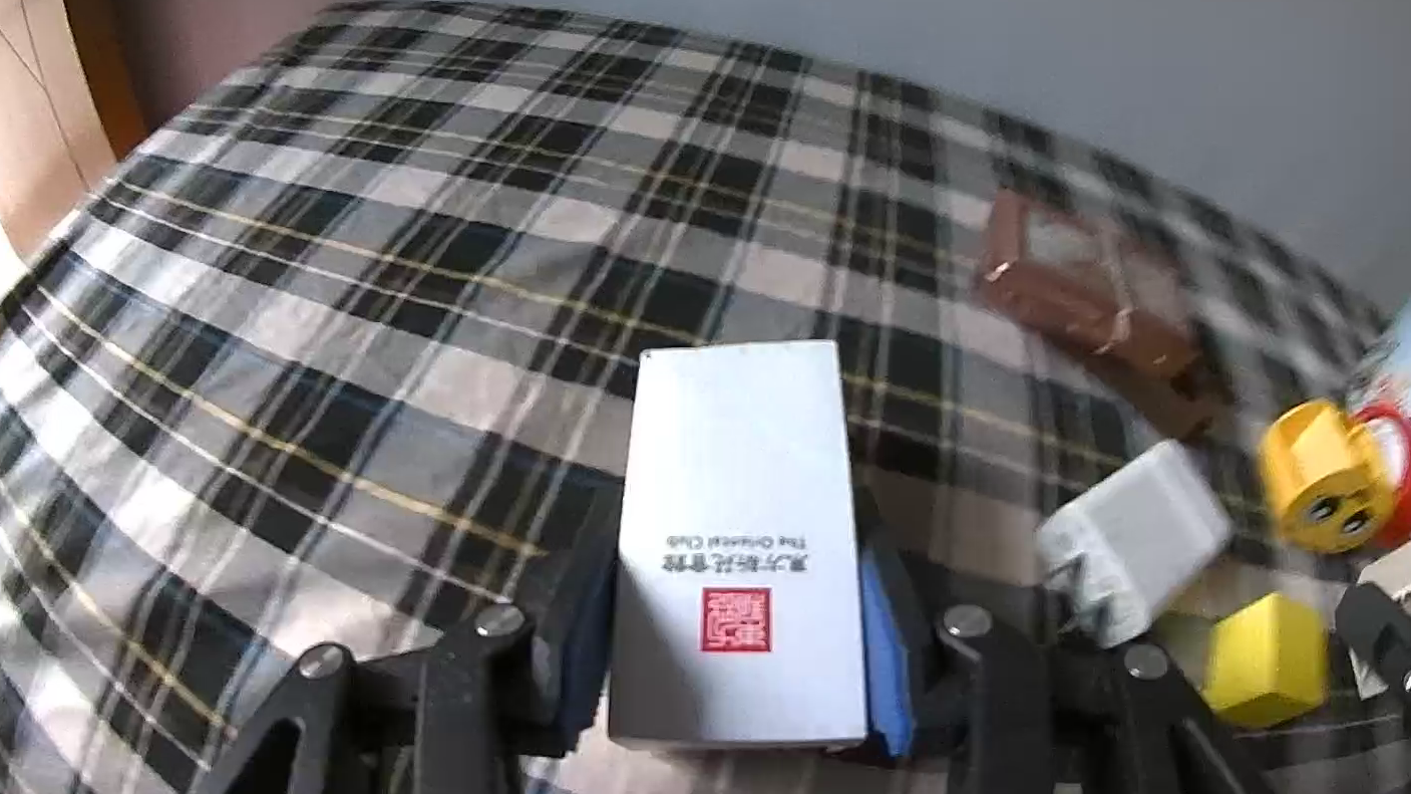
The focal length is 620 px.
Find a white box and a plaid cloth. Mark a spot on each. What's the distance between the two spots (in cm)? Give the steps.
White box: at (737, 636), depth ≈ 8.6 cm
Plaid cloth: at (313, 382), depth ≈ 13.5 cm
Offset in the image plane ≈ 11.7 cm
Depth offset = 13.5 - 8.6 = 4.9 cm
Distance = sqrt(offset in the image plane^2 + depth offset^2) = sqrt(11.7^2 + 4.9^2) = 12.7 cm
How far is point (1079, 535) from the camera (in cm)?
11.9
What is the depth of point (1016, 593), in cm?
12.6
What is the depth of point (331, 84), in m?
0.237
